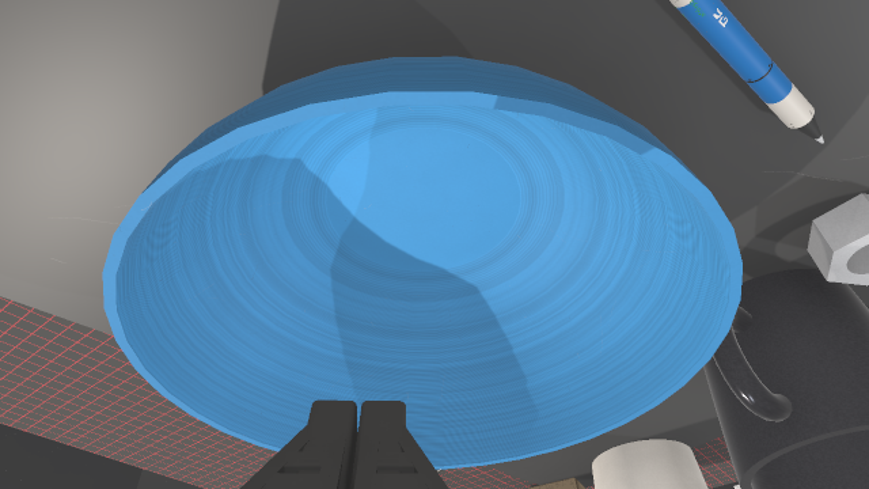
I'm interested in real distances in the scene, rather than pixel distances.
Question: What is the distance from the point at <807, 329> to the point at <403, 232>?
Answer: 16.3 centimetres

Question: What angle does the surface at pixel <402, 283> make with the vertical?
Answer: 77°

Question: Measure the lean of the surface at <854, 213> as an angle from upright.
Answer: 0°

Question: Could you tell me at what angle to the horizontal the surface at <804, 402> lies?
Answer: 86°

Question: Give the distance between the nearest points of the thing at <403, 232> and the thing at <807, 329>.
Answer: 3.1 centimetres

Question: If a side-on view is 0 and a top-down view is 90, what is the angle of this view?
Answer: 43°

